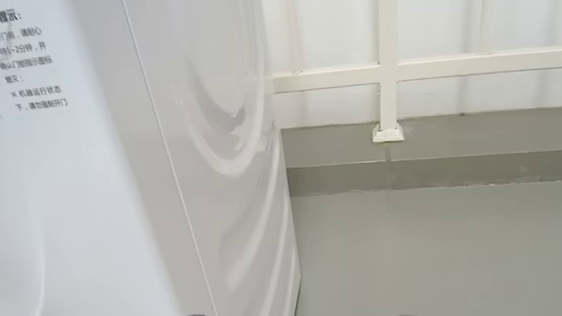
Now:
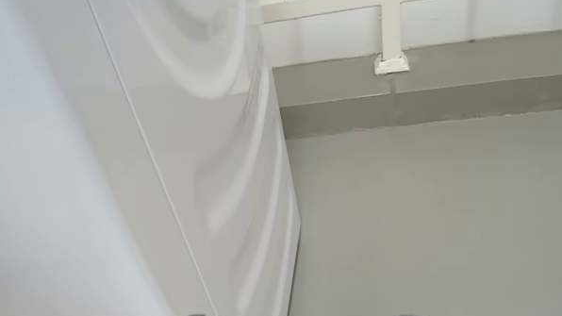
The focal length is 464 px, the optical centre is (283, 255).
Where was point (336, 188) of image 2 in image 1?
[334, 245]
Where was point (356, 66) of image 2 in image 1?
[355, 133]
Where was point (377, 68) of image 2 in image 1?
[375, 136]
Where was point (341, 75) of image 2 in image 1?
[343, 141]
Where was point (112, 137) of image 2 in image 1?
[164, 216]
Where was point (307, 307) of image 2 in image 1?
out of view
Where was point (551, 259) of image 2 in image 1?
out of view
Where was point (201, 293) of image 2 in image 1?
out of view
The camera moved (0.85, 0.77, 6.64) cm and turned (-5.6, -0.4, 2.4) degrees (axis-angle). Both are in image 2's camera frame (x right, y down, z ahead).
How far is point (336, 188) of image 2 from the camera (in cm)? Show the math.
In image 1: (334, 245)
Lens distortion: small
Without the rotation = (334, 245) rotated by (5.6, 0.4, -2.4) degrees = (336, 197)
Parallax in y = 197 - 188 = 9 px, too small to triangulate
Depth by eye: about 81.3 cm
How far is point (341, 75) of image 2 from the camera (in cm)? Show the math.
In image 1: (343, 141)
Lens distortion: small
Without the rotation = (343, 141) rotated by (5.6, 0.4, -2.4) degrees = (342, 89)
Parallax in y = 89 - 75 = 14 px
Pixels from centre = 89 - 255 = -166 px
Depth = (focal length * move down - pixels from centre * move ahead) / parallax = (464 * 0.77 - (-166) * 6.64) / 14 = (357.28 - (-1102.24)) / 14 = 1459.52 / 14 = 104.3 cm
